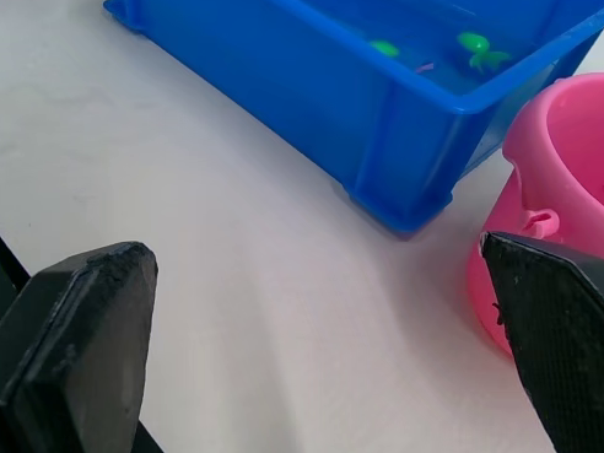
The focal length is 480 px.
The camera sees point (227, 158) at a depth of 29 cm.
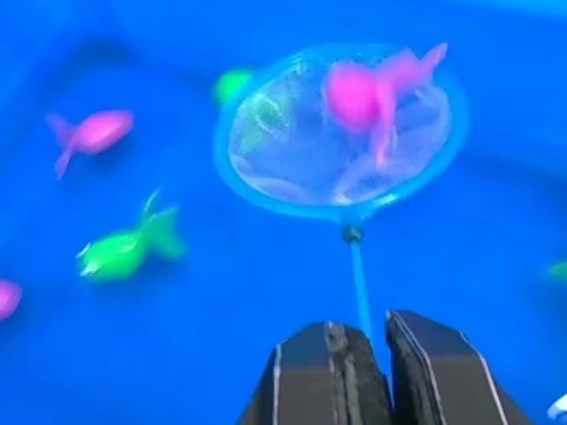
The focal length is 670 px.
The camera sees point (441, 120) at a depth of 18 cm.
